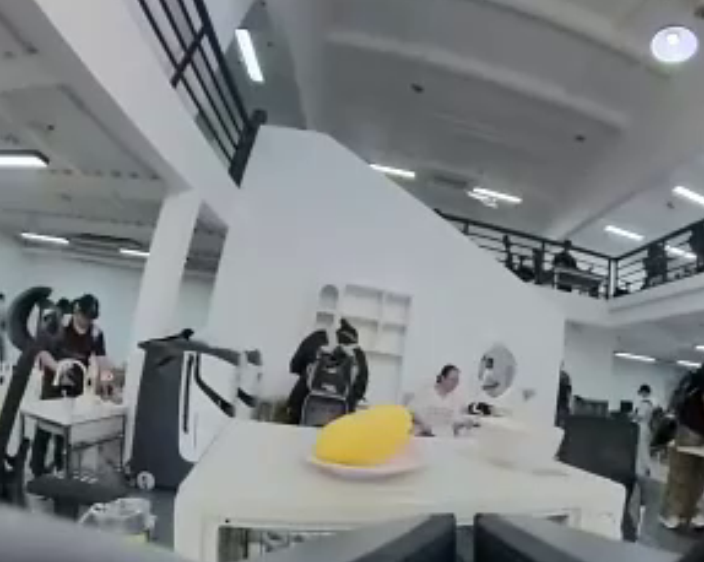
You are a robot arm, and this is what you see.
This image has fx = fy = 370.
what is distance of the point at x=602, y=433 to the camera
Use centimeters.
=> 173.5
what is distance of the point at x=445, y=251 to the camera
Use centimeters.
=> 401.5
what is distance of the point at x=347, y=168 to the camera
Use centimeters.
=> 428.0
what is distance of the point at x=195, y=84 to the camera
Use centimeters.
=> 333.0
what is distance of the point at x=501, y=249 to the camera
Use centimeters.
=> 642.1
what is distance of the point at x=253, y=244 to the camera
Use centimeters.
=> 411.8
